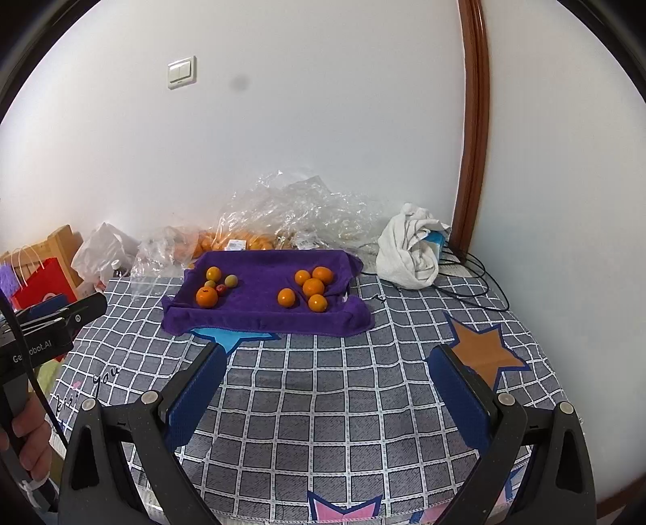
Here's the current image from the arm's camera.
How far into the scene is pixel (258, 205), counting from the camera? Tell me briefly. Close to 0.616 m.
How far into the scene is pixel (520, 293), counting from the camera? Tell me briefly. Close to 0.453 m.
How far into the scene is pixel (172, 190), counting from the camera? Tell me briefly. Close to 0.599 m.
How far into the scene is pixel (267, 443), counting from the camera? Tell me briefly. Close to 0.239 m.
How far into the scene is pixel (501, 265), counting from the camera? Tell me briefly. Close to 0.527 m.
